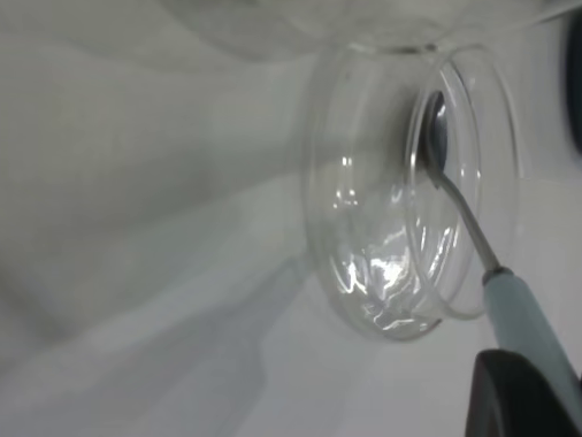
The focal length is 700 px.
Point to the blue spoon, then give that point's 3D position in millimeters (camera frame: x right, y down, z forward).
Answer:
(527, 323), at (46, 21, 138)

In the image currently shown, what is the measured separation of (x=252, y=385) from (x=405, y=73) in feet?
0.352

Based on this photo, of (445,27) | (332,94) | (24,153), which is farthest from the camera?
(445,27)

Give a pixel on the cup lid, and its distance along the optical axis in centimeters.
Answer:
[376, 269], 20.5 centimeters

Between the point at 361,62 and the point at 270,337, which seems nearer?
the point at 270,337

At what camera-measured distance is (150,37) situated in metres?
0.138

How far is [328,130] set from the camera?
7.25 inches

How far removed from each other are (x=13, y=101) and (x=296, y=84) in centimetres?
7.6

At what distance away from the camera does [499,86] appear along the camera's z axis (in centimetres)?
27.7

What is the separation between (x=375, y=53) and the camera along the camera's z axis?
0.202 metres

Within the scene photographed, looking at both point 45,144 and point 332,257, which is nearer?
point 45,144

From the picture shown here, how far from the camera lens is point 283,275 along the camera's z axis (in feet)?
0.561

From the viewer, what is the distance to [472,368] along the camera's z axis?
264mm

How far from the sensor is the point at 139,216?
0.136 meters

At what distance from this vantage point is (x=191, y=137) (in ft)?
0.479

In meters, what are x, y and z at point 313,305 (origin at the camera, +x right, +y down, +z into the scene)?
(0.006, 0.022, 0.181)

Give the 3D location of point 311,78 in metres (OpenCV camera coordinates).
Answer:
(0.005, -0.035, 0.177)

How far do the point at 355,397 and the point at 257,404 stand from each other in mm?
44

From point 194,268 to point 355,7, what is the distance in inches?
3.52
